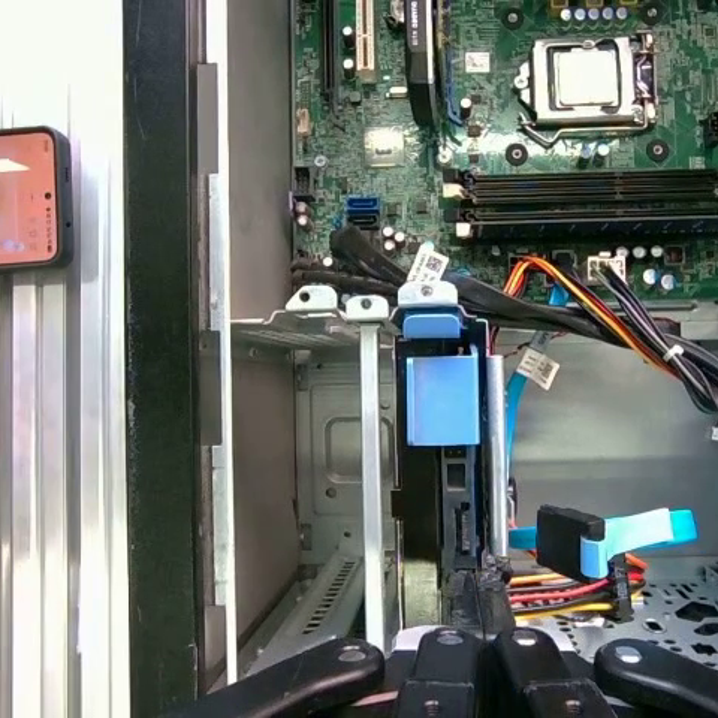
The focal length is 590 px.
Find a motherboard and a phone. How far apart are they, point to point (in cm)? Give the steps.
Motherboard: pixel (575, 133), depth ≈ 31.2 cm
Phone: pixel (15, 171), depth ≈ 32.4 cm
Difference across the image ≈ 30.7 cm
Depth difference = 32.4 - 31.2 = 1.2 cm
Distance = √(difference across the image² + depth difference²) = √(30.7² + 1.2²) = 30.7 cm
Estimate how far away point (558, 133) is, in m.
0.31
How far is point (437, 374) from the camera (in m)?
0.17
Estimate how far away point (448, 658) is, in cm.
10.7
